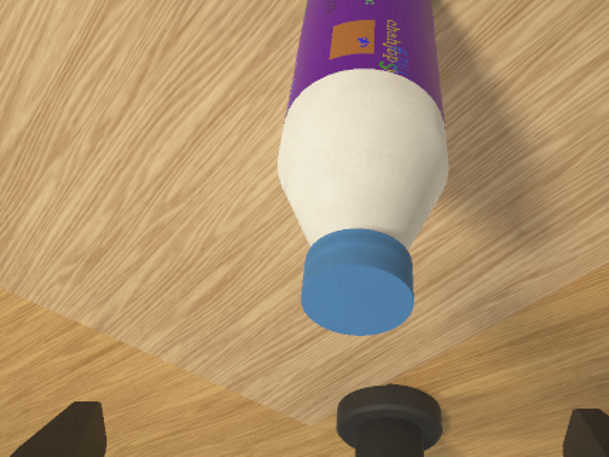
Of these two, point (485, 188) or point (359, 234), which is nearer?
point (359, 234)

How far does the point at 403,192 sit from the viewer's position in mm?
180

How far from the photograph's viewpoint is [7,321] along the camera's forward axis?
511 mm

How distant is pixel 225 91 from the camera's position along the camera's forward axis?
0.335 meters

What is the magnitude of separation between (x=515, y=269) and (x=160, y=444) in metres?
0.413

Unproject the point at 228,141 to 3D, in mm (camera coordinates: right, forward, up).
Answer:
(-43, 359, 49)

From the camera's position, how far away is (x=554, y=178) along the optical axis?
0.357 metres

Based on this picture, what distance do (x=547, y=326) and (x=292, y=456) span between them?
30.5 centimetres

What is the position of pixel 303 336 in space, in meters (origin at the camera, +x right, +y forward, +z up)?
(-0.001, 0.488, -0.082)

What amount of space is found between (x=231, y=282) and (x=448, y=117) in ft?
0.645

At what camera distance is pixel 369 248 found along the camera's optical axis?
0.164m

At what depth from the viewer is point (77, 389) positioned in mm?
581

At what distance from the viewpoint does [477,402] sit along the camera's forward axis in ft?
1.762

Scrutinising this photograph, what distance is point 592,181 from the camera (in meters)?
0.356

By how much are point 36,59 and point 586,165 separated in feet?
0.980

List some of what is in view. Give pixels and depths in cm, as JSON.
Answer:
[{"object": "bottle", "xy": [363, 134], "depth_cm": 18.3}]
